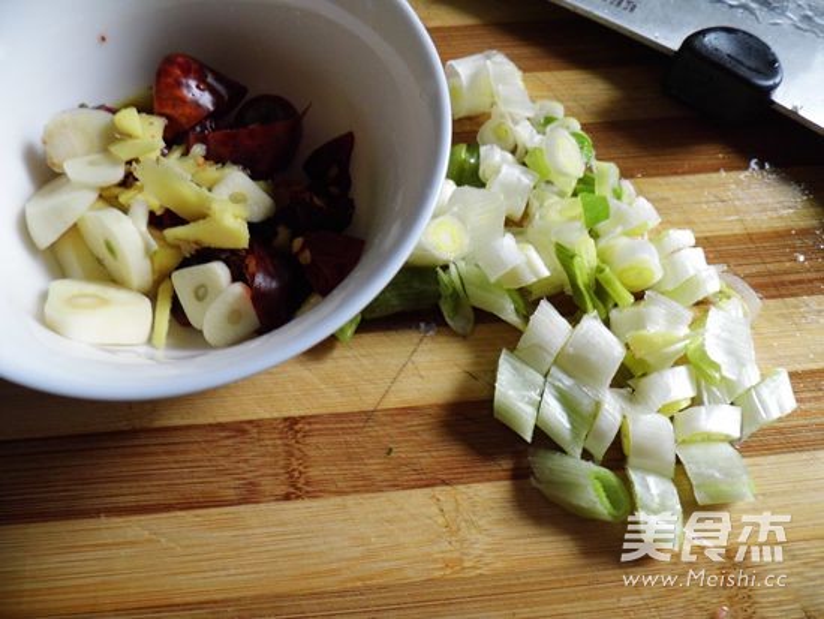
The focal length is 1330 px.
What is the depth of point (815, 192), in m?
0.383
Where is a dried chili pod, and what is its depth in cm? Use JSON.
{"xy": [253, 146], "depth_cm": 34.2}
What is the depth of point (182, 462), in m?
0.323
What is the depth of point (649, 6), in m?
0.400
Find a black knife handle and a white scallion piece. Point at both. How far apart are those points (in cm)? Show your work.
Black knife handle: pixel (724, 74), depth ≈ 37.9 cm
White scallion piece: pixel (580, 486), depth ≈ 32.1 cm
Gap in the image plane ≈ 12.0 cm
Depth gap = 37.9 − 32.1 = 5.8 cm
Straight-line distance = √(gap in the image plane² + depth gap²) = √(12.0² + 5.8²) = 13.3 cm
